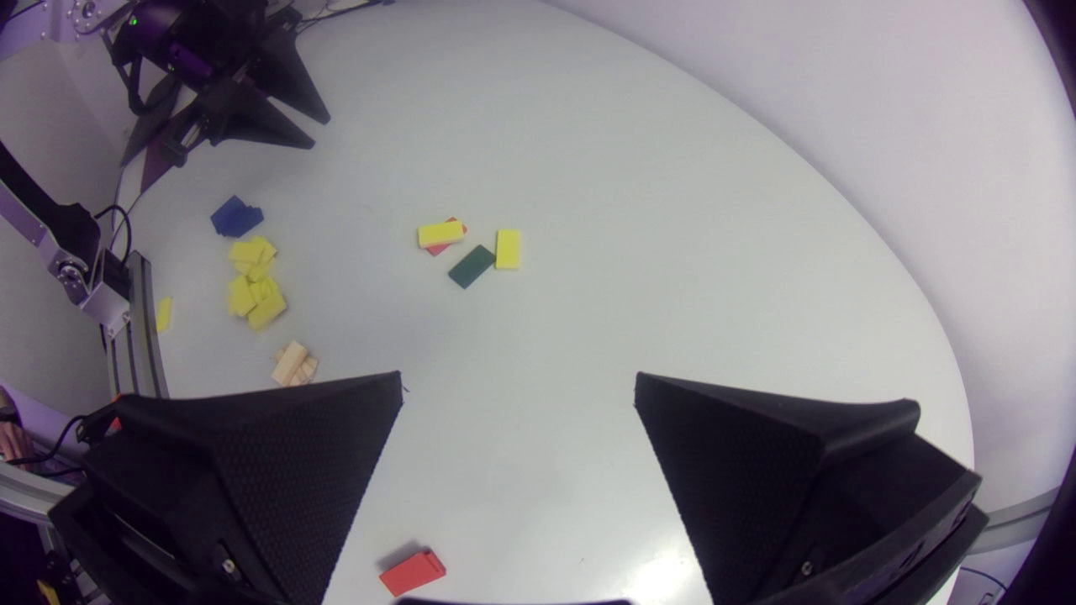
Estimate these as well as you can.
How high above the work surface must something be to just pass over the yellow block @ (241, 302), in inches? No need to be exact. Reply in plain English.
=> It reaches 1 in.
